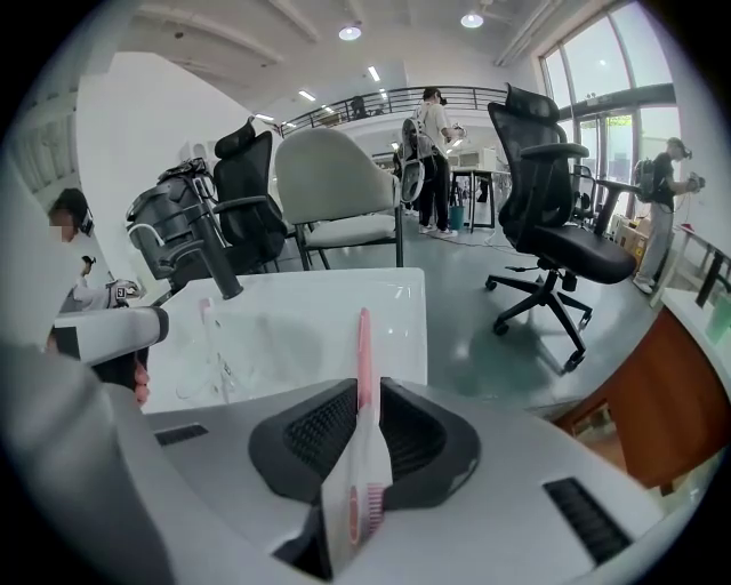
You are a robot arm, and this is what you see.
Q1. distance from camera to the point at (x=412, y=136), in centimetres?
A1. ~122.6 centimetres

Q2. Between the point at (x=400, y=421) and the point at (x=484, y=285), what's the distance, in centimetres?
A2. ~112.1 centimetres

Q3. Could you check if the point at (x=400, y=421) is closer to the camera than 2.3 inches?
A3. no

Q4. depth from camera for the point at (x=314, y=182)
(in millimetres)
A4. ~458 millimetres

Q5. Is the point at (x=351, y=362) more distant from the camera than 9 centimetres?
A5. yes

